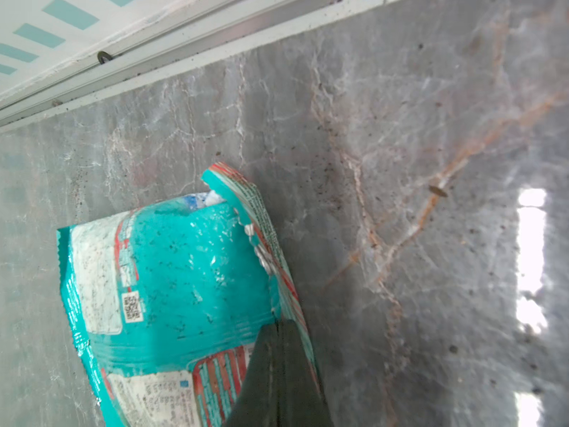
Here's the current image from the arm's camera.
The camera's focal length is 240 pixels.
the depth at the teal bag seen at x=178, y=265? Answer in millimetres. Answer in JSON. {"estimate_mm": 98}
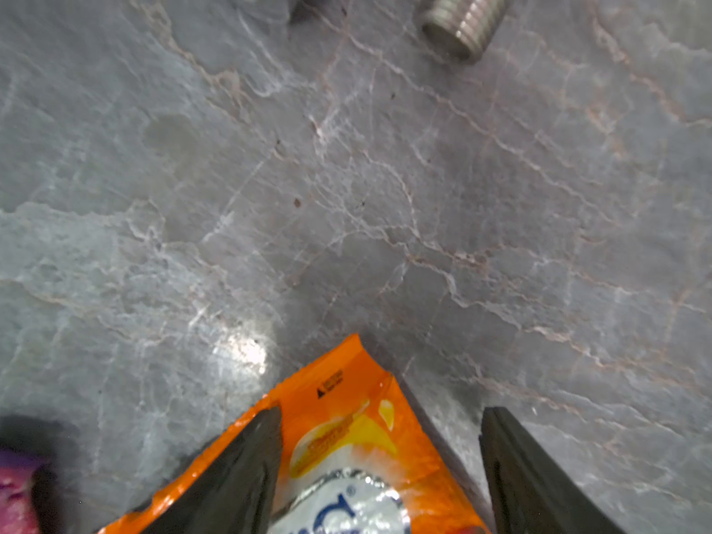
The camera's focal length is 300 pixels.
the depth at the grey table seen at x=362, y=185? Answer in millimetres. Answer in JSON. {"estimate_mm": 90}
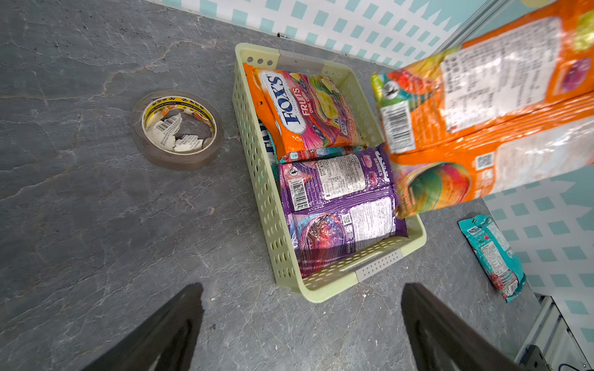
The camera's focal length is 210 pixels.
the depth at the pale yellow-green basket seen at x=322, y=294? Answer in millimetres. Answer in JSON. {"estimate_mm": 189}
